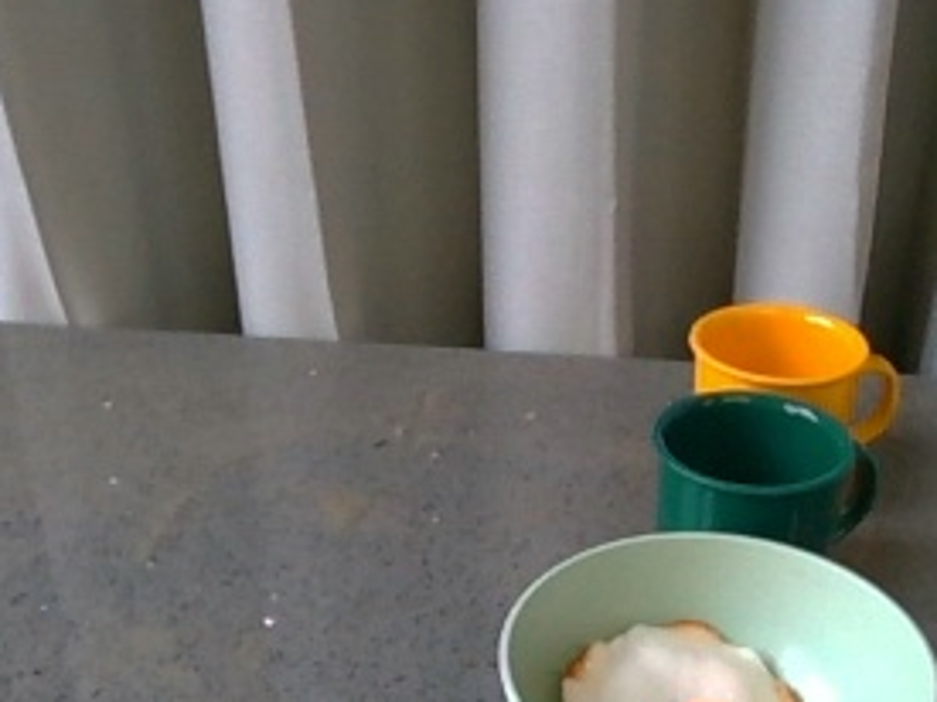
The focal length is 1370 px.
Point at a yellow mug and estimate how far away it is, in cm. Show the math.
Location: (785, 349)
Edges: (691, 329), (896, 393)
Apparent span = sqrt((896 - 691)**2 + (393 - 329)**2) = 215 px
Actual span ~ 9.9 cm
Depth = focal length * actual span / apparent span = 1370 * 9.9 / 215 = 63.1 cm
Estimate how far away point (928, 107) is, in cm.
64.7
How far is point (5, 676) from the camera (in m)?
0.483
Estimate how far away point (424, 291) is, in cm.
73.8
